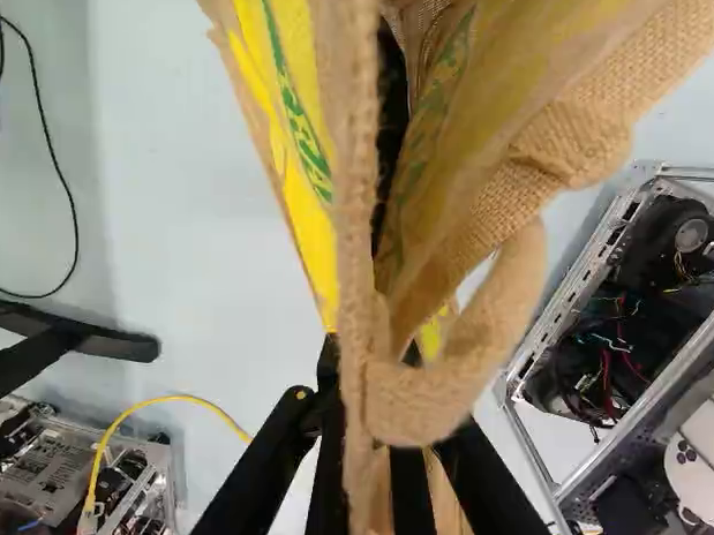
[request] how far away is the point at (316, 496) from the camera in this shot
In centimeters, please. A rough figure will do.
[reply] Its depth is about 8 cm.
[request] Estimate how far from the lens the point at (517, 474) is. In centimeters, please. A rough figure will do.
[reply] Somewhere near 82 cm.
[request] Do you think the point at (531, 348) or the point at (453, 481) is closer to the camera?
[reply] The point at (453, 481) is closer to the camera.
